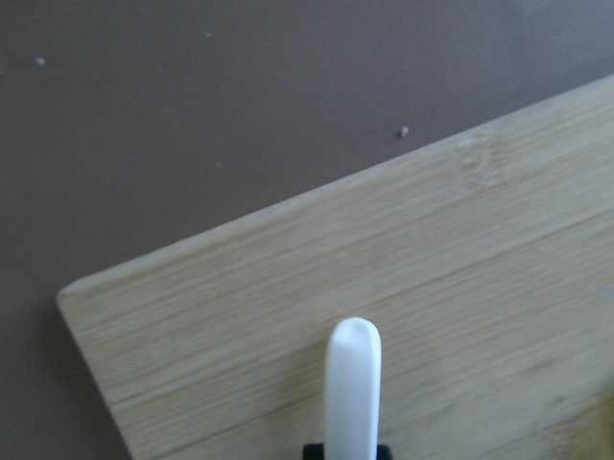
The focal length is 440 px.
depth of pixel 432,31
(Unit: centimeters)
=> 15.1 cm
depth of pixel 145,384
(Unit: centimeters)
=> 14.0 cm
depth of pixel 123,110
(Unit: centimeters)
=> 14.6 cm
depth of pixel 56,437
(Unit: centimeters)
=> 15.6 cm
